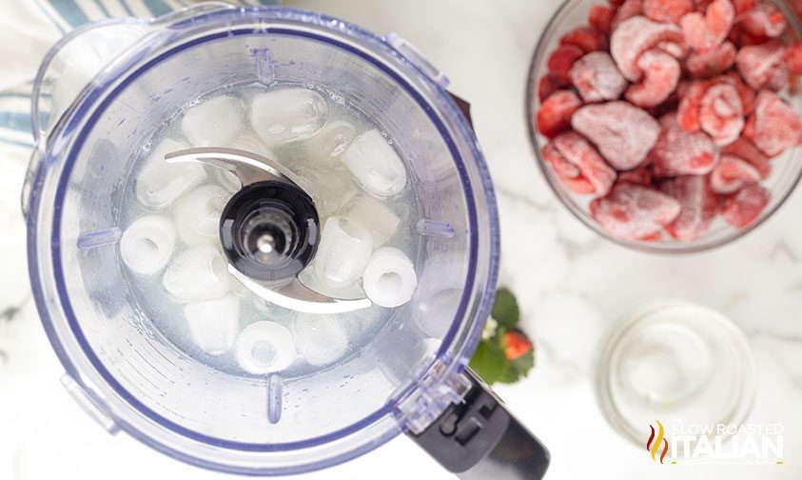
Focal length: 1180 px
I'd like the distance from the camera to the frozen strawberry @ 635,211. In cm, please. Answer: It's 54 cm away.
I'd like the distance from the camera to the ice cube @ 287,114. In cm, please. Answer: It's 48 cm away.
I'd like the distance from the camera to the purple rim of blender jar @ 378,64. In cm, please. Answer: It's 46 cm away.
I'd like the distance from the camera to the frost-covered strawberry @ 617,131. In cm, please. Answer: It's 54 cm away.
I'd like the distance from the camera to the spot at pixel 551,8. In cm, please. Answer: It's 57 cm away.
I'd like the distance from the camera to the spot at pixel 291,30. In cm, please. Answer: It's 45 cm away.
